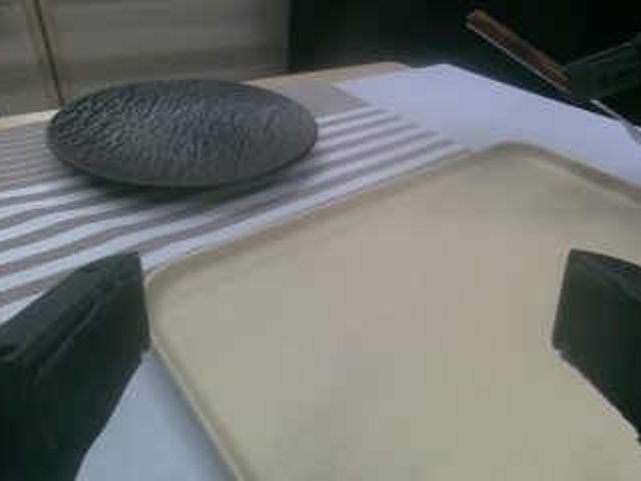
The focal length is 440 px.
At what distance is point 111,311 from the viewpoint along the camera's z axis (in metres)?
0.075

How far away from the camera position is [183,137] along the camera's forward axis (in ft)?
1.187

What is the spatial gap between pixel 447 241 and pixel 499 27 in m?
0.150

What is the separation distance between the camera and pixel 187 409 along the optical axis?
0.177 meters

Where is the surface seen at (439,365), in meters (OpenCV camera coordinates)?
(0.056, 0.059, 0.206)

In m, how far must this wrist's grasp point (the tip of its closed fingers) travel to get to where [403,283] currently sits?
0.144

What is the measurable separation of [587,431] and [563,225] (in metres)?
0.173

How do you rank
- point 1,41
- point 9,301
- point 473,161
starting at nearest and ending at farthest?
point 9,301 → point 473,161 → point 1,41

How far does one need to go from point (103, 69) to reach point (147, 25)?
205 millimetres

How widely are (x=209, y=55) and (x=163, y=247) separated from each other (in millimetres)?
1535

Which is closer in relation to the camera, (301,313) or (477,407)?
(477,407)

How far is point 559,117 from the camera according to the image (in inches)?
20.68

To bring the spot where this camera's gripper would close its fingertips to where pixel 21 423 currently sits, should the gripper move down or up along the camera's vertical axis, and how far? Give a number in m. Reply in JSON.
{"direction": "down", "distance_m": 0.017}

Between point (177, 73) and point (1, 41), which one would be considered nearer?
point (1, 41)

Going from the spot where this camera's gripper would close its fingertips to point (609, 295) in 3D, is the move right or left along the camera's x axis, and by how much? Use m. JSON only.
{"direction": "right", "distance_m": 0.045}

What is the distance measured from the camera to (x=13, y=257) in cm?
23.6

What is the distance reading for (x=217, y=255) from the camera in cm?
24.3

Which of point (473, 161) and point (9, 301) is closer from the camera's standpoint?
point (9, 301)

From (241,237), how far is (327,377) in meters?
0.097

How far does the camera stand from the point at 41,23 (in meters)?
1.199

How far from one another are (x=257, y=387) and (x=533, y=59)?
0.278 meters

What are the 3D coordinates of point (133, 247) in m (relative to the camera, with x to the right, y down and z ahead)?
(-0.111, 0.004, 0.253)

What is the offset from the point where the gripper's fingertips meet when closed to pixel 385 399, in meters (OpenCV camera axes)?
(0.022, 0.061, 0.075)

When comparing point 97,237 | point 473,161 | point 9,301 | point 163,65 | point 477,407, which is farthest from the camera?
point 163,65

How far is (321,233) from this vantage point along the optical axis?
0.278 m

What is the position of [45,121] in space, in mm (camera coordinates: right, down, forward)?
(-246, -107, 378)

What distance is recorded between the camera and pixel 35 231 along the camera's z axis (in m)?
0.255
